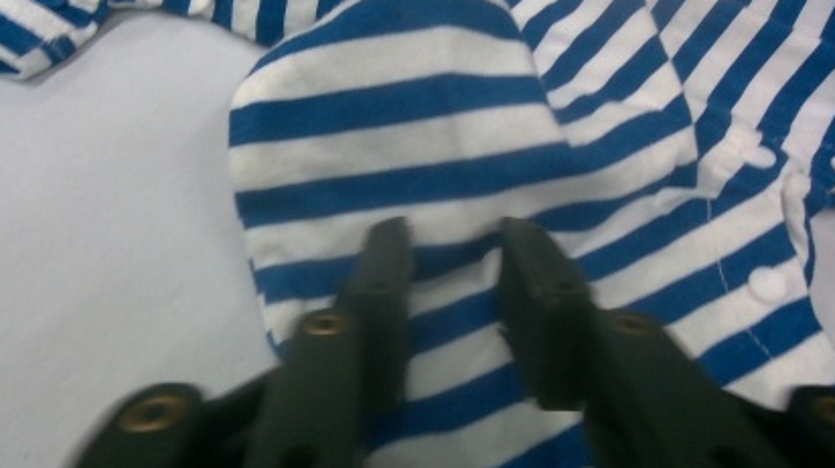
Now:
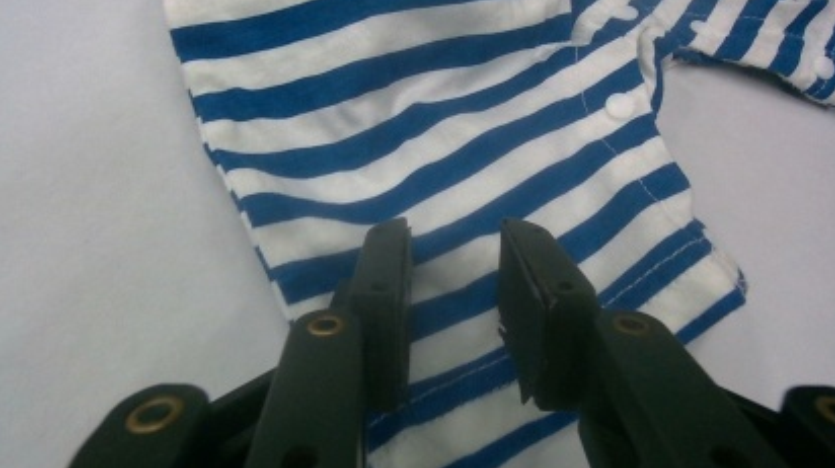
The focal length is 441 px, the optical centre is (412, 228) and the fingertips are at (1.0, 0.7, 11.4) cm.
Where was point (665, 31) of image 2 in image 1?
[808, 177]
